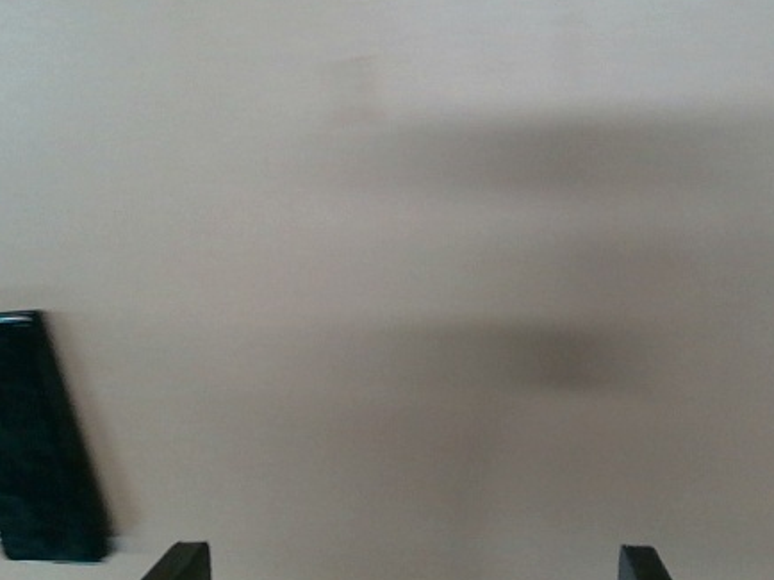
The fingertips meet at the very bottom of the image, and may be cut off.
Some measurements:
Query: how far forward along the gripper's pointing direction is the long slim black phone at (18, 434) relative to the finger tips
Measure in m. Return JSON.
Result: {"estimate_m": 0.222}
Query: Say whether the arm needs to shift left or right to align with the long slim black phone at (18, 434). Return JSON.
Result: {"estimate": "left"}
